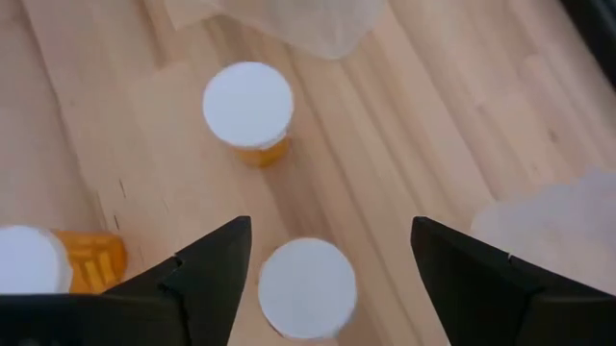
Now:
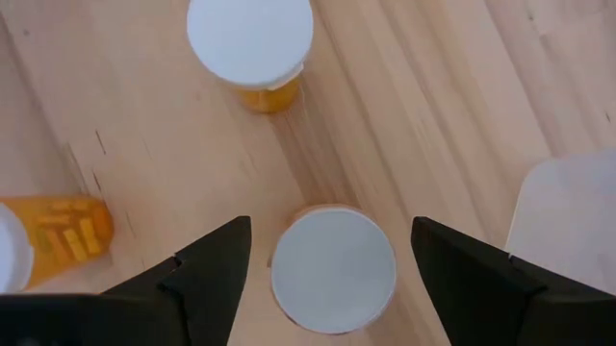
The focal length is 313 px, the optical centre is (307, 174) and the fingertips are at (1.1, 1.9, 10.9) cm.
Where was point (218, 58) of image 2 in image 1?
[226, 127]
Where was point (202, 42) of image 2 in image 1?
[214, 116]
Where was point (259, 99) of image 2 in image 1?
[253, 157]
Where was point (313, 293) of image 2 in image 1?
[291, 305]
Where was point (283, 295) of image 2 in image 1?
[267, 307]
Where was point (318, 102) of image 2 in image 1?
[301, 159]
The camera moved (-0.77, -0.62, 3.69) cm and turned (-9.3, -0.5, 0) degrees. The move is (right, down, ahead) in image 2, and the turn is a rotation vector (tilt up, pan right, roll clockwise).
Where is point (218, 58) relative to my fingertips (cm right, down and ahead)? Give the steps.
Match in image 1: (226, 127)
Lens distortion: small, but there's too little parallax to triangulate reliably
Depth ≈ 10.9 cm
Right of the camera = (x − centre x) × depth ÷ focal length = (218 − 307) × 10.9 ÷ 313 = -3.1 cm
Down from the camera = (y − centre y) × depth ÷ focal length = (58 − 174) × 10.9 ÷ 313 = -4.0 cm
Offset = (right, down, depth) − fingertips = (-3.1, -4.0, 10.9) − (1.1, 1.9, 10.9) = (-4.2, -5.9, 0.0) cm
Would closing now pinch that exact spot? no
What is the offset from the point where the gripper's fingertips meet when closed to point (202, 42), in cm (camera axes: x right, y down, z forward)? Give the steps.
Match in image 1: (214, 116)
Lens distortion: small
Without the rotation = (214, 116) rotated by (9.3, 0.5, 0) degrees = (213, 62)
Shift in y = 62 − 42 = 20 px
Pixels from centre = 62 − 174 = -112 px
Depth = (focal length × move down − pixels from centre × move ahead) ÷ shift = (313 × (-0.62) − (-112) × 3.69) ÷ 20 = (-194.06 − (-413.28)) ÷ 20 = 219.22 ÷ 20 = 11.0 cm
Right of the camera = (x − centre x) × depth ÷ focal length = (202 − 307) × 11.0 ÷ 313 = -3.7 cm
Down from the camera = (y − centre y) × depth ÷ focal length = (42 − 174) × 11.0 ÷ 313 = -4.6 cm
Offset = (right, down, depth) − fingertips = (-3.7, -4.6, 11.0) − (1.1, 1.9, 10.9) = (-4.8, -6.5, 0.1) cm
Would closing now pinch that exact spot? no
